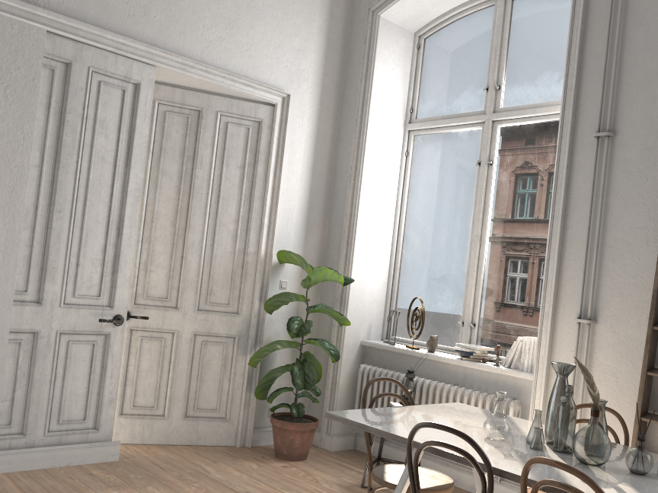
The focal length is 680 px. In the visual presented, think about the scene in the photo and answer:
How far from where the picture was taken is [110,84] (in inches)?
183

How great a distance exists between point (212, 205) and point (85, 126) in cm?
122

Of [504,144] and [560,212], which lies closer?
[560,212]

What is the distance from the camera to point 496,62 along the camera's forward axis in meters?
5.45

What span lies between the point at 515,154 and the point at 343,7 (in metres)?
2.08

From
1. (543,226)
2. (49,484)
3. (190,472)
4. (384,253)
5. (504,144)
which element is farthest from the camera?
(384,253)

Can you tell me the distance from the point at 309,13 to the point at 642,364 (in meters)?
3.83

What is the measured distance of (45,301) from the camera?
173 inches

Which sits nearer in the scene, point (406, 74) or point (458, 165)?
point (458, 165)

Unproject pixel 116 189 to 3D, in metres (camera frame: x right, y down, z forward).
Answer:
(-1.48, -0.40, 4.72)

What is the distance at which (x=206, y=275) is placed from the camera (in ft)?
17.7

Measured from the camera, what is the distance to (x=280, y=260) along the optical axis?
558 cm

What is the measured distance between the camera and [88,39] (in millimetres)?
4492

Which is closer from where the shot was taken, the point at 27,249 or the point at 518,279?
the point at 27,249

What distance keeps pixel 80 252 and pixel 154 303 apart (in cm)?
89

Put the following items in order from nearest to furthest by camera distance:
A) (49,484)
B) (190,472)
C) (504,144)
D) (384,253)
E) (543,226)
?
1. (49,484)
2. (190,472)
3. (543,226)
4. (504,144)
5. (384,253)

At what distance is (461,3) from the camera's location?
577 centimetres

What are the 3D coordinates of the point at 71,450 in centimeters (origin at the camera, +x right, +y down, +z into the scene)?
(-173, 137, 450)

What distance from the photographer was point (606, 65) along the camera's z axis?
4238 mm

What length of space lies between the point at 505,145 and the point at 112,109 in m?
2.97

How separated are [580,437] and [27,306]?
3.37 m

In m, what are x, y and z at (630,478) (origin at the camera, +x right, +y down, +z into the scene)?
(1.20, 0.93, 2.68)

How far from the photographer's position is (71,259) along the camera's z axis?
4.52m
